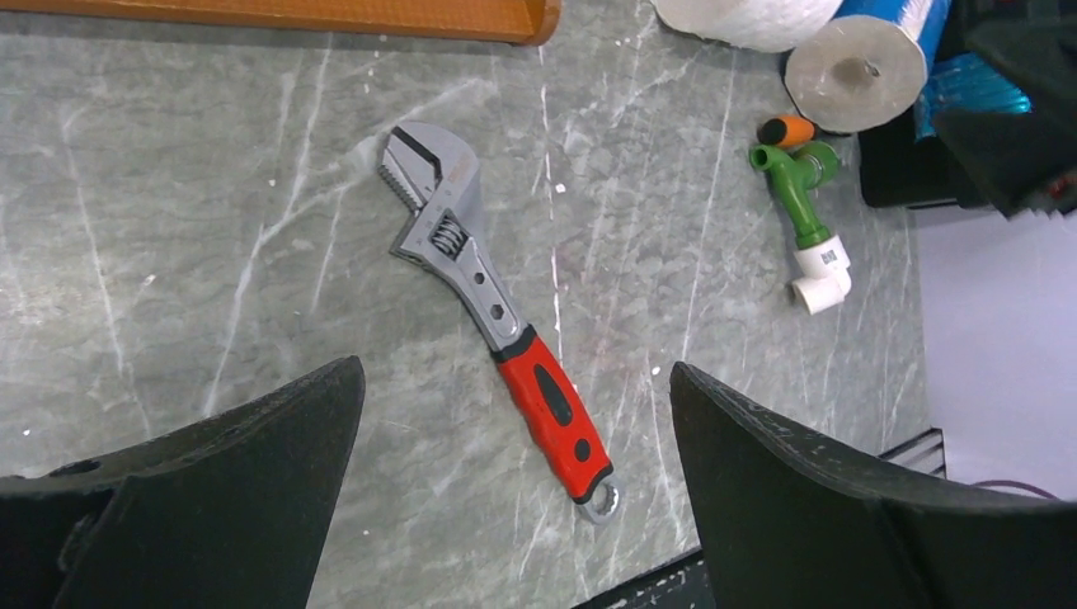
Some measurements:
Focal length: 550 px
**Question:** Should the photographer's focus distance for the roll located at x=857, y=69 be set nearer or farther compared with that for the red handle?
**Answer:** Farther

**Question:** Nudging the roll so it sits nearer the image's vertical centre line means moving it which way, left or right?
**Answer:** Left

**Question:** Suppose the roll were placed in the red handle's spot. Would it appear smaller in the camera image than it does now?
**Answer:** No

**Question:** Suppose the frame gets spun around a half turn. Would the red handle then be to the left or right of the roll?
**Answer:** Right

